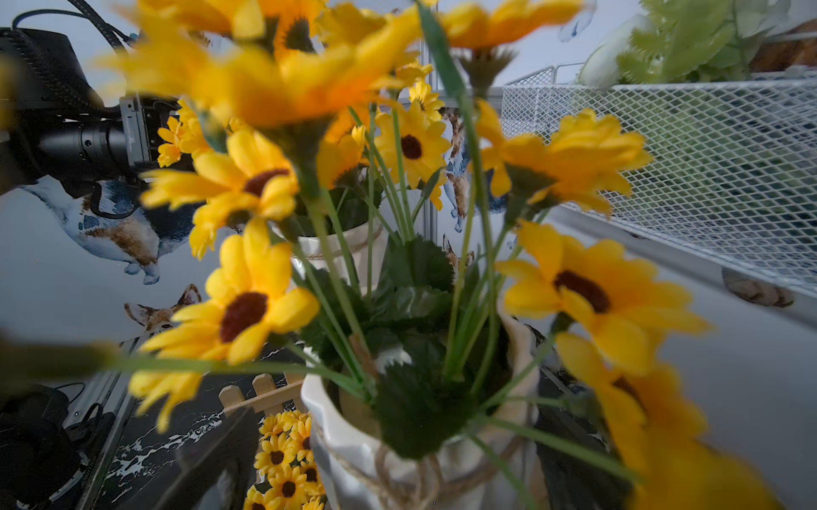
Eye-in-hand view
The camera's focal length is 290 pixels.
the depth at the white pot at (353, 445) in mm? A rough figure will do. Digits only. 78
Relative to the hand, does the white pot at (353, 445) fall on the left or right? left
